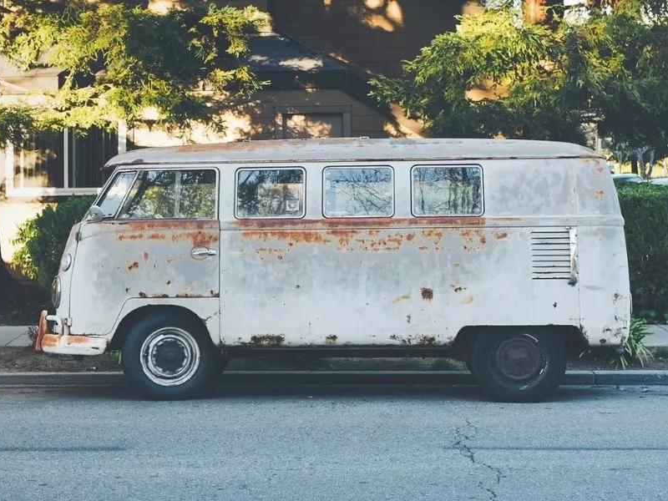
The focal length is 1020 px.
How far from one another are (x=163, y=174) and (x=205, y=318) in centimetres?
141

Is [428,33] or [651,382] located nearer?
[651,382]

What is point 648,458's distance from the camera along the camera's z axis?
703 centimetres

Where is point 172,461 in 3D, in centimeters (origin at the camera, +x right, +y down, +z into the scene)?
(-110, 144, 694)

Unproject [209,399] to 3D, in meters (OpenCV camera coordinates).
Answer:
(-1.18, 1.41, 9.59)

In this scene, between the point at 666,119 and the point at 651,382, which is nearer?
the point at 651,382

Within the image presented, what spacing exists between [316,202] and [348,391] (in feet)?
6.85

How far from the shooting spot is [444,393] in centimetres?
999

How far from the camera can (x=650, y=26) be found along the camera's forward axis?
14.1 metres

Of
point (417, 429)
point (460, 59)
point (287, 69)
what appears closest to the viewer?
point (417, 429)

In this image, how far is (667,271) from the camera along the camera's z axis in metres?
13.6

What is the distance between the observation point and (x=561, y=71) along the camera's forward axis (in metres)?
13.9

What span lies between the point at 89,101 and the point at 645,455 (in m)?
10.2

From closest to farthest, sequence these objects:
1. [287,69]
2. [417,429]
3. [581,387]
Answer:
[417,429] < [581,387] < [287,69]

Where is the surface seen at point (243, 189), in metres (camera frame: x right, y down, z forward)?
(-0.84, -0.56, 9.42)

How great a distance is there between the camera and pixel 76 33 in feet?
42.8

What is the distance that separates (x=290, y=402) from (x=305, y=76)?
886 centimetres

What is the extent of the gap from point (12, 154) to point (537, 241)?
37.5ft

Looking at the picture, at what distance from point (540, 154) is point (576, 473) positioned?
356cm

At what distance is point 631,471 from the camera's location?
21.9 ft

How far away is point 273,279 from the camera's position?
30.6 ft

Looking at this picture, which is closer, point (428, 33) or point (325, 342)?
point (325, 342)

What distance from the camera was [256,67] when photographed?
16586 millimetres
